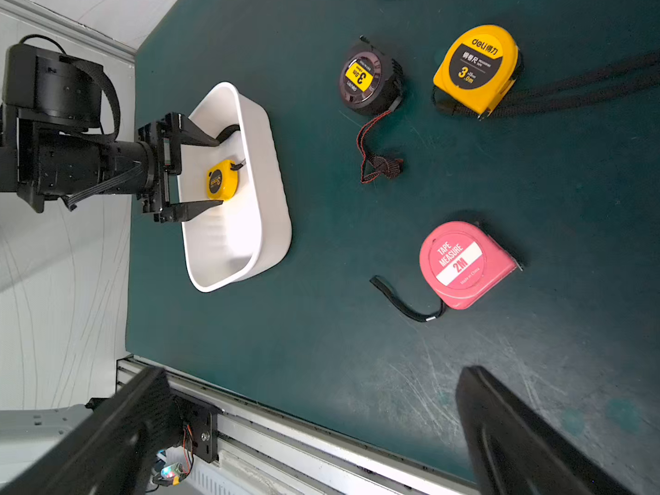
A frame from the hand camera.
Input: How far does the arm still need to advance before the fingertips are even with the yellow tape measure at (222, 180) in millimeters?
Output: 369
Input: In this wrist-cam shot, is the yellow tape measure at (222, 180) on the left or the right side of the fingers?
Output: left
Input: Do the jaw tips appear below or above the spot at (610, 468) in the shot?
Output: above
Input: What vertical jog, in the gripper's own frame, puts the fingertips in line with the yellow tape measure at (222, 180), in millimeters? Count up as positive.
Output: -79
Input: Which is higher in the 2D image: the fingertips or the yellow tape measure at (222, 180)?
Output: the yellow tape measure at (222, 180)
